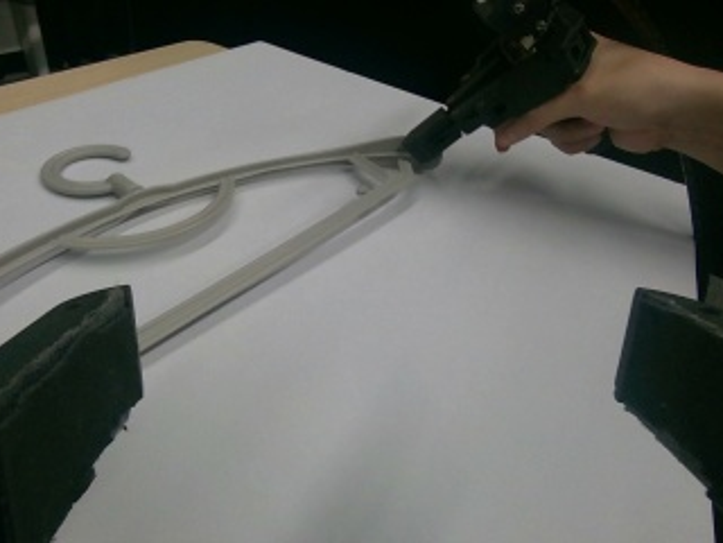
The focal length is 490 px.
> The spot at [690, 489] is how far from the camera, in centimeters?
Roughly 22.8 centimeters
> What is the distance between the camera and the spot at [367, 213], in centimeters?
Roughly 34.8 centimeters
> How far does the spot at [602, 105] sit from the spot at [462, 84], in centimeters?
Roughly 9.5 centimeters
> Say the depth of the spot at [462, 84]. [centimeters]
Roughly 36.3 centimeters
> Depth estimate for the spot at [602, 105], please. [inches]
Roughly 12.7 inches
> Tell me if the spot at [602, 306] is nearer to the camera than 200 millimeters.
Nope
